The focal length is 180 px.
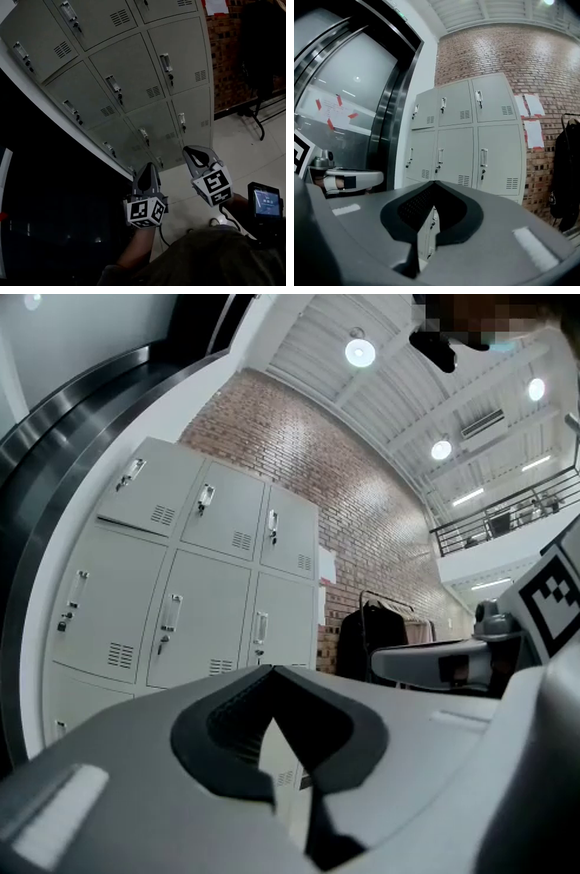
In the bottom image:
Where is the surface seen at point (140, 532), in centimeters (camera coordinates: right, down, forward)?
(-46.9, -16.2, 43.5)

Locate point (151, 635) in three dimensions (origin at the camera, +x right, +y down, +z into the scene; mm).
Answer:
(-385, 151, 404)

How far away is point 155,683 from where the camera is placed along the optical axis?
1.247ft

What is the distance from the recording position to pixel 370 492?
2.352m

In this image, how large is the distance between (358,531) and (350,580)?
0.644 meters

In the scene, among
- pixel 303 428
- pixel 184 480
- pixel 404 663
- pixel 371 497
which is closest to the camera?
pixel 404 663

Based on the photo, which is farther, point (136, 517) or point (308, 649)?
point (308, 649)

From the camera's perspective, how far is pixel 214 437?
45.33 inches

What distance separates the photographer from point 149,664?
384mm

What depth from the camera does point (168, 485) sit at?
19.79 inches

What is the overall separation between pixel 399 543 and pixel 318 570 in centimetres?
226.8

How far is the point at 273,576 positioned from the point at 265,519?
0.248 metres

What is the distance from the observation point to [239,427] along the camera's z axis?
1331mm

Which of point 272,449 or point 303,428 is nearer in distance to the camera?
point 272,449

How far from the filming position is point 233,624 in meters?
0.549

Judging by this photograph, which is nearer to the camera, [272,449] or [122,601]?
[122,601]

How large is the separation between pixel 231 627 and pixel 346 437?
3.635 metres

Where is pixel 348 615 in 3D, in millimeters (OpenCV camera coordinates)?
(493, 263, 1480)

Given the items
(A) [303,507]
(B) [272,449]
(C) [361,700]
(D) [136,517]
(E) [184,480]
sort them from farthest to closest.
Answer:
(B) [272,449], (A) [303,507], (E) [184,480], (D) [136,517], (C) [361,700]

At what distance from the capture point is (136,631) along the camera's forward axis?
382 millimetres

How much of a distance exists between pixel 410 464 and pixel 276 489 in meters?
5.063

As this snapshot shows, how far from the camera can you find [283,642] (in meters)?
0.634

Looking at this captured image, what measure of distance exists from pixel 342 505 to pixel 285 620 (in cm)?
163.9
